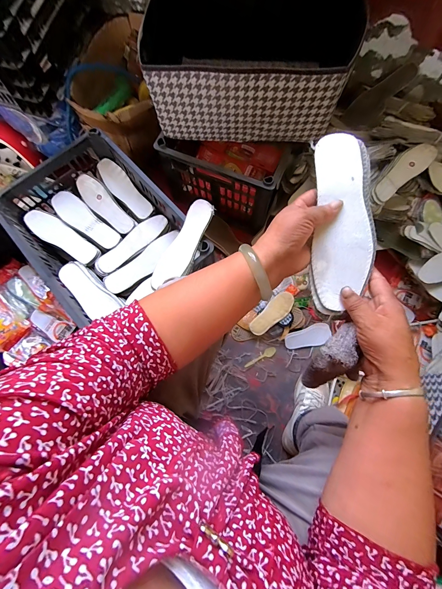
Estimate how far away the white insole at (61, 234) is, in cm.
70.3
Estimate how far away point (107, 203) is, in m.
0.734
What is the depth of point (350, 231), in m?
0.319
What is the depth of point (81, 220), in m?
0.715
